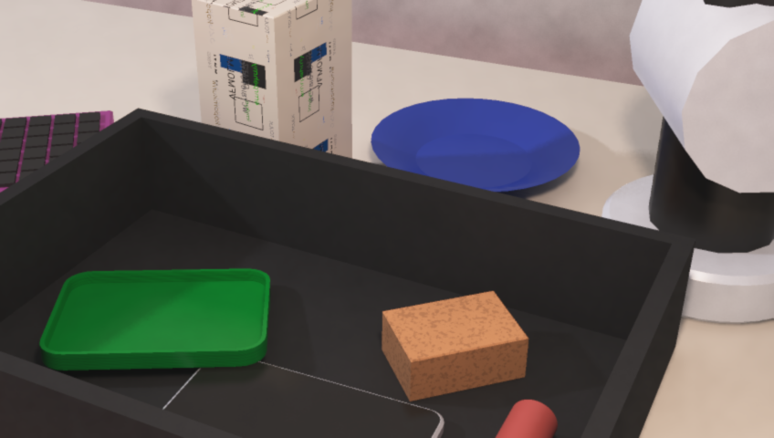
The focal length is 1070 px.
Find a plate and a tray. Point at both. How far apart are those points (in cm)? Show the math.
Plate: at (476, 143), depth ≈ 85.8 cm
Tray: at (159, 319), depth ≈ 63.1 cm
Difference across the image ≈ 23.8 cm
Depth difference = 85.8 - 63.1 = 22.7 cm
Straight-line distance = sqrt(difference across the image^2 + depth difference^2) = sqrt(23.8^2 + 22.7^2) = 32.9 cm
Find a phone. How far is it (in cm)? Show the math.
Location: (296, 406)
Edge pixels: (171, 399), (396, 399)
Size in pixels = 396 - 171 = 225 px
Real size ≈ 12.0 cm
Distance = focal length * real size / size in pixels = 1070 * 12.0 / 225 = 57.1 cm
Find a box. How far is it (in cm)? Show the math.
Location: (454, 345)
Edge pixels: (387, 358), (521, 329)
Size in pixels = sqrt((521 - 387)^2 + (358 - 329)^2) = 137 px
Real size ≈ 7.7 cm
Distance = focal length * real size / size in pixels = 1070 * 7.7 / 137 = 60.1 cm
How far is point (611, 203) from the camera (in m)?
0.716
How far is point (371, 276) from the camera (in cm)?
69.0
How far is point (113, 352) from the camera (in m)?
0.585
